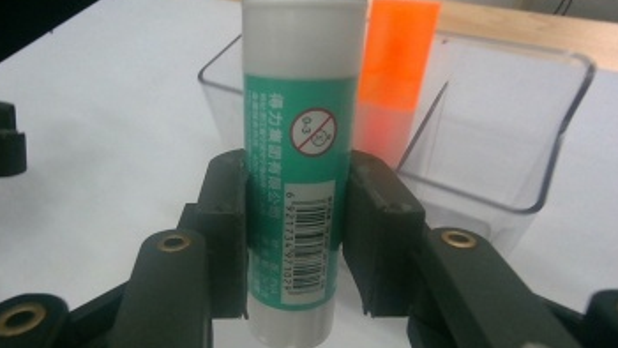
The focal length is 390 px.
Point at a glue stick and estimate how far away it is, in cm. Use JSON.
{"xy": [304, 7], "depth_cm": 7.6}
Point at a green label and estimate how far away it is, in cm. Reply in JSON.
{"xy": [299, 110], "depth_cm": 8.3}
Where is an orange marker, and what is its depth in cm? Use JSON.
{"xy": [403, 20], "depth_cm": 14.1}
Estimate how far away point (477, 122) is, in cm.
16.2
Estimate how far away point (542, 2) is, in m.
1.392
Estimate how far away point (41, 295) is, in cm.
6.2
